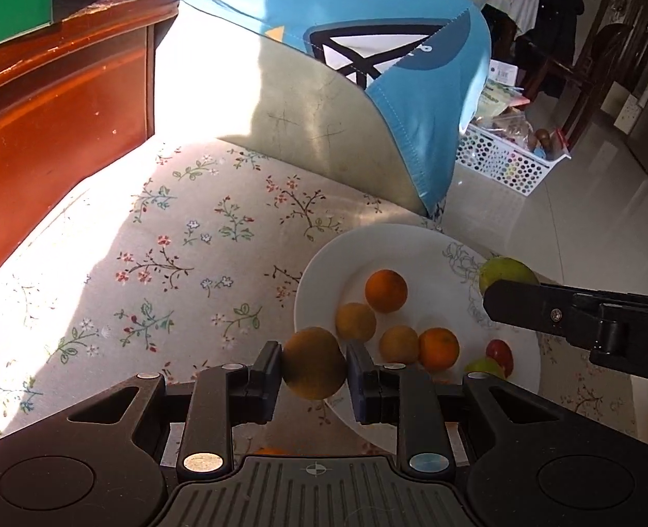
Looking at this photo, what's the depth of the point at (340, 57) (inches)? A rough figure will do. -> roughly 12 inches
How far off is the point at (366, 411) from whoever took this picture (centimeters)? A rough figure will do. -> roughly 10 centimeters
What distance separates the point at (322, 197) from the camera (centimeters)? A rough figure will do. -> roughly 36 centimeters
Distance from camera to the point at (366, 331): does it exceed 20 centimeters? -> yes
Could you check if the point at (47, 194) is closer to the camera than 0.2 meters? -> no
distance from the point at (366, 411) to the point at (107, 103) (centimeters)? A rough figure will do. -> roughly 34 centimeters
